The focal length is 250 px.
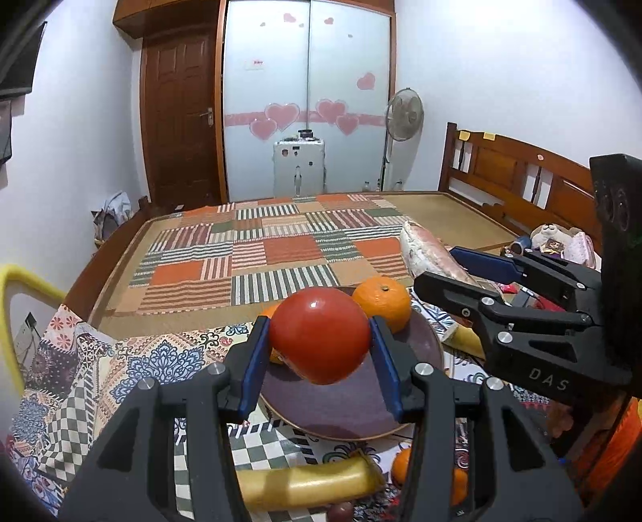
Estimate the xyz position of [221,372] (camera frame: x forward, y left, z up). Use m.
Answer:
(0.072, 0.034, -0.038)

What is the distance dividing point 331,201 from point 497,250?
2.786 ft

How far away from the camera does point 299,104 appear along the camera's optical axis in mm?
1736

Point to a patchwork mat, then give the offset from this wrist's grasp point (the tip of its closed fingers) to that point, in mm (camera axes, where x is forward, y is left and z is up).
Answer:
[277,249], offset (691, 149, 67)

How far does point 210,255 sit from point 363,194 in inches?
37.08

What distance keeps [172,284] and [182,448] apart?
0.597m

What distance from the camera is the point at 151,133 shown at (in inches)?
73.18

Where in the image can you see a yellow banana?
(305, 484)

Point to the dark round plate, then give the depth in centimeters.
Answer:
[353, 414], 18.1 centimeters

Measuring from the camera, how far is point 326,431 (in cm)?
15.8

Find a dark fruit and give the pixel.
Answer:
[341,512]

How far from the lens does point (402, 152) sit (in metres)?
1.884

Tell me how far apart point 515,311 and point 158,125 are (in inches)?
112.71

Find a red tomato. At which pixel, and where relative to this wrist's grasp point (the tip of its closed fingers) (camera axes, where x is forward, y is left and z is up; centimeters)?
(320, 334), offset (-3.2, 0.0, 0.4)

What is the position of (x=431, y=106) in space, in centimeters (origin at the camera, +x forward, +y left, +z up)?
(149.3, -84.2, 117.4)

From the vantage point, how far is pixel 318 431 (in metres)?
0.156

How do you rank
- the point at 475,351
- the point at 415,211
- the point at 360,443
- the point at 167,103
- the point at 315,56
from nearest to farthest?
the point at 360,443 < the point at 475,351 < the point at 415,211 < the point at 315,56 < the point at 167,103

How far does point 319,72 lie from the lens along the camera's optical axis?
1.618 m

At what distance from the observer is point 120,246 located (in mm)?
739

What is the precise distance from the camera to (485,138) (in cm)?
111.2

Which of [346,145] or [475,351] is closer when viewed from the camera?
[475,351]

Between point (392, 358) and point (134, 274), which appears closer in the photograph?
point (392, 358)
